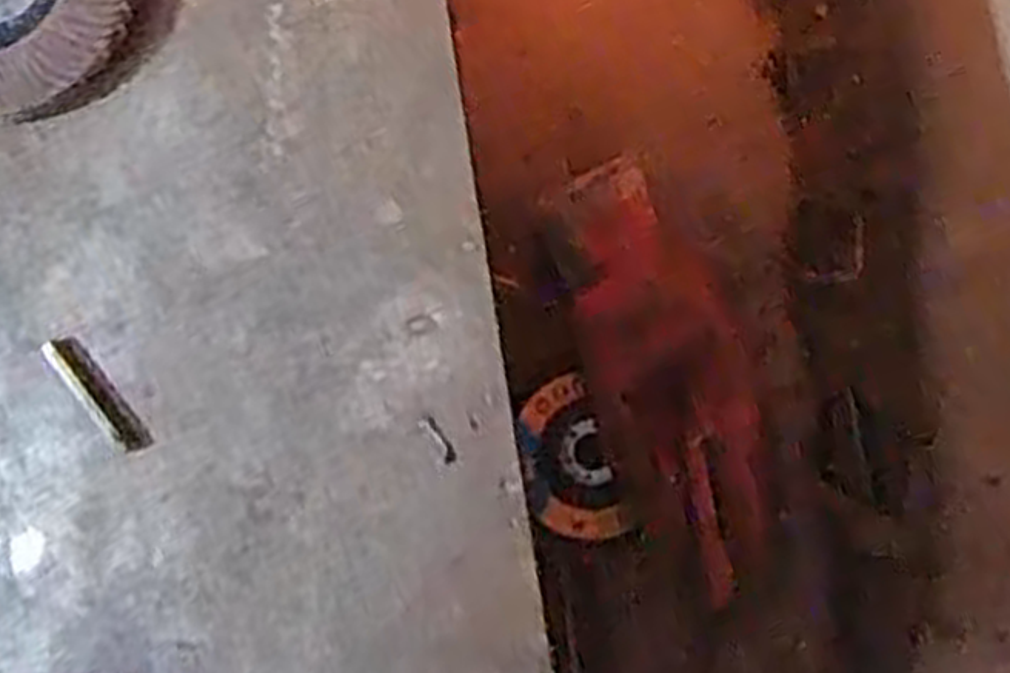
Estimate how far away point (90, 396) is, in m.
0.371
